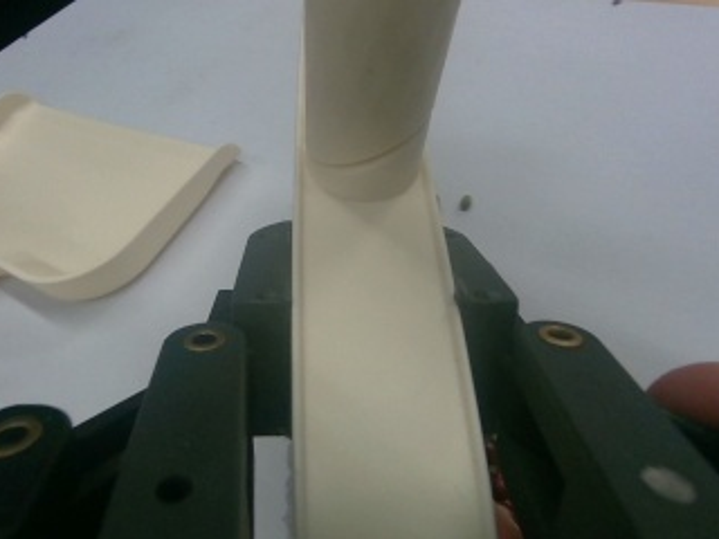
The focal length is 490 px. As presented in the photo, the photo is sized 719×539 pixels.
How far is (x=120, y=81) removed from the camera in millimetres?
299

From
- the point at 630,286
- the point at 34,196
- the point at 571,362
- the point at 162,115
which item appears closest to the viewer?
the point at 571,362

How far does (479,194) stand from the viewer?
200 millimetres

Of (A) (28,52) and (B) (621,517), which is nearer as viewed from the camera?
(B) (621,517)

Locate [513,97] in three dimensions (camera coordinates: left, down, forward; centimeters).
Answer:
(-7.1, -8.0, 23.4)

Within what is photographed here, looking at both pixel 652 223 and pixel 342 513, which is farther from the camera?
pixel 652 223

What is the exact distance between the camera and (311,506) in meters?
0.061

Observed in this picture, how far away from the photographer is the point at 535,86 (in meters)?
0.237

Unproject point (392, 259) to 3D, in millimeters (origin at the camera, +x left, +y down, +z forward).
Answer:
(-5, -2, 86)

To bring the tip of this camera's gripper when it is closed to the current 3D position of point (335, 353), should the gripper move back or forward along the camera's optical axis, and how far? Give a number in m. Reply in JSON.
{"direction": "back", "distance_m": 0.038}

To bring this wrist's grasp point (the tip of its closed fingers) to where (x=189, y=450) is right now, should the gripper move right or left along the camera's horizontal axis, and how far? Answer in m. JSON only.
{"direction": "left", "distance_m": 0.018}

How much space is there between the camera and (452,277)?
8.7 cm

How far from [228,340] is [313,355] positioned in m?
0.013

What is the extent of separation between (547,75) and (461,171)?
78 mm

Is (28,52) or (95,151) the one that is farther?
(28,52)

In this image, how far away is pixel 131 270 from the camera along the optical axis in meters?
0.191

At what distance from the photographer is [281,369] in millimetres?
79

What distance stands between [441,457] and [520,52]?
0.243m

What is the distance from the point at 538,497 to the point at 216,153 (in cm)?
18.8

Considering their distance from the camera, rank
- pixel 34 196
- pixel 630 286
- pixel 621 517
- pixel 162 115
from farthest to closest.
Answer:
1. pixel 162 115
2. pixel 34 196
3. pixel 630 286
4. pixel 621 517

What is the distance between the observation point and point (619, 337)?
0.157 m

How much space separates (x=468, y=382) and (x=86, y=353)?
0.160m

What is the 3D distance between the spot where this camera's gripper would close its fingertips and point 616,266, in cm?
10.6

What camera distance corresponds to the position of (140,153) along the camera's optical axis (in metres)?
0.247

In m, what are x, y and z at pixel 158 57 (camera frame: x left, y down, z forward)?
(0.133, -0.140, 0.310)

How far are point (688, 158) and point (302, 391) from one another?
0.637 ft

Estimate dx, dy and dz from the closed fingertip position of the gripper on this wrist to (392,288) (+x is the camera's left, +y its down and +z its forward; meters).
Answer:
(-0.006, -0.003, -0.030)
